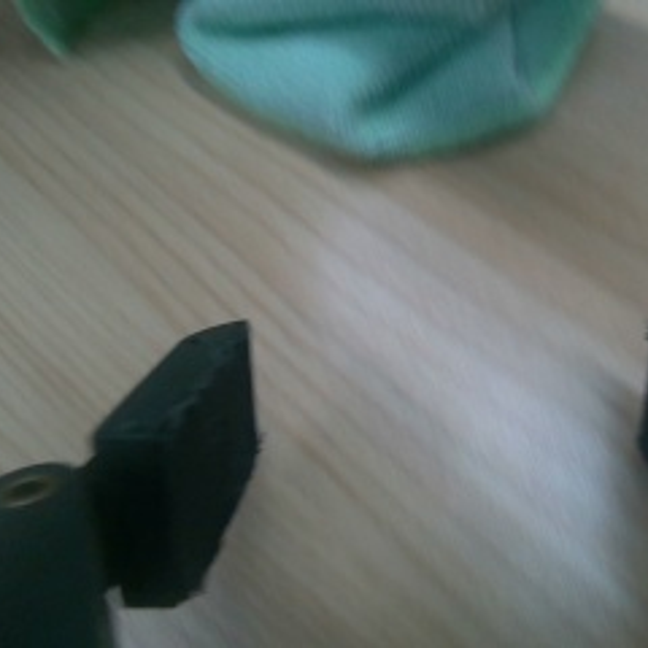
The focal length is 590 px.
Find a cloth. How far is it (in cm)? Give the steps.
Pixel: (379, 66)
Opposite edges: (209, 79), (565, 79)
Span in the image = 565 - 209 = 356 px
Actual span ~ 9.5 cm
Distance = focal length * actual span / span in the image = 590 * 9.5 / 356 = 15.7 cm
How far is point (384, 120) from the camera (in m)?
0.144
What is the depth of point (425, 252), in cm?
13.0
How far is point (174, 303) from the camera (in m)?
0.131
